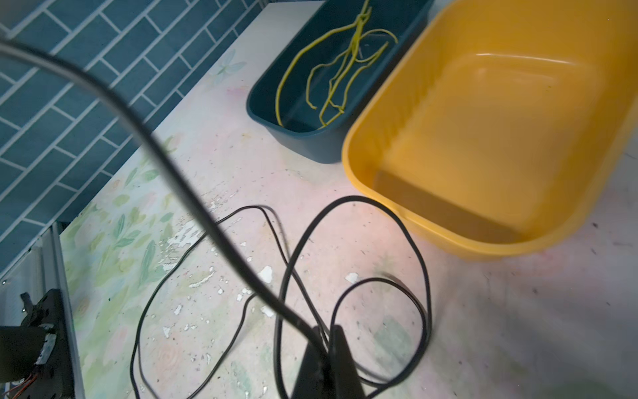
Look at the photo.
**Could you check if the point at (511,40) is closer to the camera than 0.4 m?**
yep

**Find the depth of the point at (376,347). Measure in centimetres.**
Around 18.7 cm.

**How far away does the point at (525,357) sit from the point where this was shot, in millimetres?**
It's roughly 154 mm from the lens.

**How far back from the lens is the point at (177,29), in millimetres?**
Roughly 522 mm from the viewpoint.

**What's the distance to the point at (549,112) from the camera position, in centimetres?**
21.1 cm from the camera.

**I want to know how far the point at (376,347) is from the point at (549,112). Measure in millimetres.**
About 257 mm apart.

